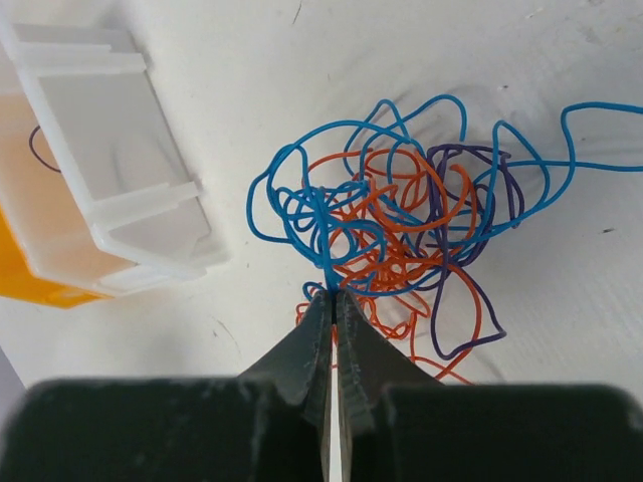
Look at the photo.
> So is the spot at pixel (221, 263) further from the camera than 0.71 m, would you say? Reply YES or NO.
NO
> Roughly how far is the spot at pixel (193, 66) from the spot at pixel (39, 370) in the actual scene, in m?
roughly 0.609 m
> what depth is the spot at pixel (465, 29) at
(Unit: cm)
roughly 17.6 cm
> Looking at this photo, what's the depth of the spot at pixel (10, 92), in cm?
roughly 31.6 cm
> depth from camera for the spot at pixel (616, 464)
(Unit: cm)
roughly 2.8 cm
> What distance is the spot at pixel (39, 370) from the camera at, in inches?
roughly 26.4 in
